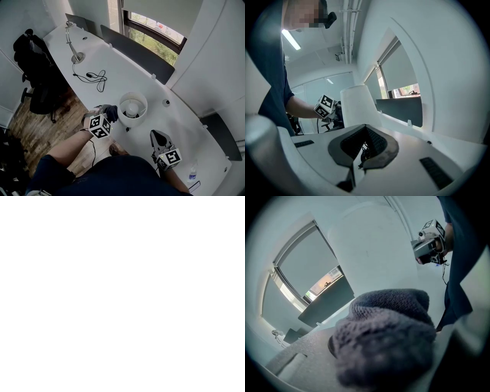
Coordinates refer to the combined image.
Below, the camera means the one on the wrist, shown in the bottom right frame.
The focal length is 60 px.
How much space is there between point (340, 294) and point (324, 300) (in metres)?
0.158

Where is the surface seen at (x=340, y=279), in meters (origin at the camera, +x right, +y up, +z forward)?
(-0.237, 0.124, 0.468)

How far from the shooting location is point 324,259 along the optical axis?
52.8 cm

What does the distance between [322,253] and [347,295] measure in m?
0.589

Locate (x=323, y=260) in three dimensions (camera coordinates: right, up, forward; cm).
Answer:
(-50.9, 38.4, 53.2)

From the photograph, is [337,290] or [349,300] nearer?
[337,290]

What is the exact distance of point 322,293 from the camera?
44.1 cm

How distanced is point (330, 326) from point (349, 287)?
1.490 feet

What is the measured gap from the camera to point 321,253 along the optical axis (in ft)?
1.576

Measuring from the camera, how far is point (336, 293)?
495 millimetres

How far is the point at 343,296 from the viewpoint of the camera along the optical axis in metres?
0.536

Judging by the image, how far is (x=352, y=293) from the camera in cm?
56.1

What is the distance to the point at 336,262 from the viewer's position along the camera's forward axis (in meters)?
0.608

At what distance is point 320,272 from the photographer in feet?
1.856

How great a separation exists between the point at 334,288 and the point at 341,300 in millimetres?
145
